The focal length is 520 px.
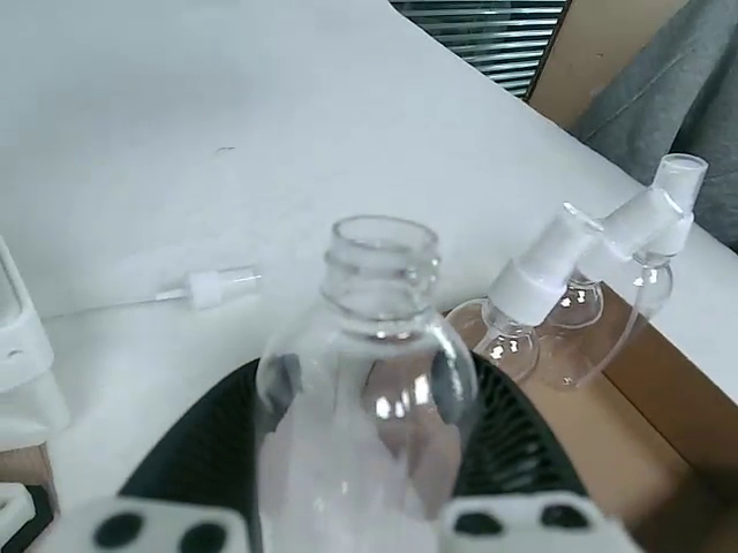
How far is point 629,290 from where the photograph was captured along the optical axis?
0.252m

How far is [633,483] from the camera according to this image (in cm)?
27.6

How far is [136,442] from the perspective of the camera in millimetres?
243

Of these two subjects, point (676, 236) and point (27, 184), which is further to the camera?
point (27, 184)

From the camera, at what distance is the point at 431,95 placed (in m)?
0.537

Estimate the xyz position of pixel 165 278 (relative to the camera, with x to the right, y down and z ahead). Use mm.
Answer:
(-128, 1, 310)

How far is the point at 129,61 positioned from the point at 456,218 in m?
0.311

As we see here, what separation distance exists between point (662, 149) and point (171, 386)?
451 millimetres

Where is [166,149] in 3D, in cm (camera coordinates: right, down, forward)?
(-15.8, -9.4, 38.6)

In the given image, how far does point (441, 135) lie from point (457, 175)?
0.060m

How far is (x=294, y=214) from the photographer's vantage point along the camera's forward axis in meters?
0.372

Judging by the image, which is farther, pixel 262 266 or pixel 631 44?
pixel 631 44

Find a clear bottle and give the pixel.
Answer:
[369,381]

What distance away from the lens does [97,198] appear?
0.338 m

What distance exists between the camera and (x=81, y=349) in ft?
0.874

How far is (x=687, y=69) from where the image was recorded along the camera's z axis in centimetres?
43.9

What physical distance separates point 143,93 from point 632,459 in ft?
1.431
